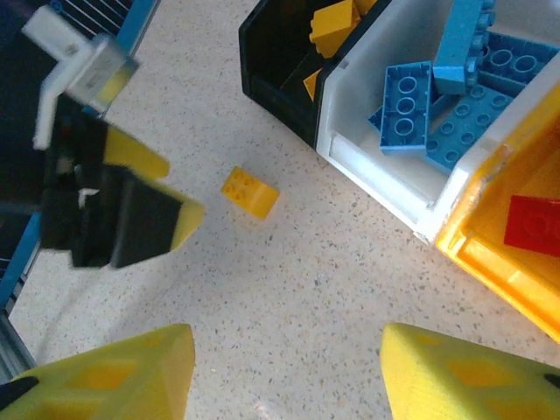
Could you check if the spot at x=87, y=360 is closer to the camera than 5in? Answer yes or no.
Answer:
yes
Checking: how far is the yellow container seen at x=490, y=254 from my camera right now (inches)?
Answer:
7.7in
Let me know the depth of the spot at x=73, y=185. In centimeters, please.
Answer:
20.5cm
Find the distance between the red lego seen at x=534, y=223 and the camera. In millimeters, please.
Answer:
198mm
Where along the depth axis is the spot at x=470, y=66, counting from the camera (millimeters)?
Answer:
218mm
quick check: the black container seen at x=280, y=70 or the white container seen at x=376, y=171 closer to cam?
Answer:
the white container
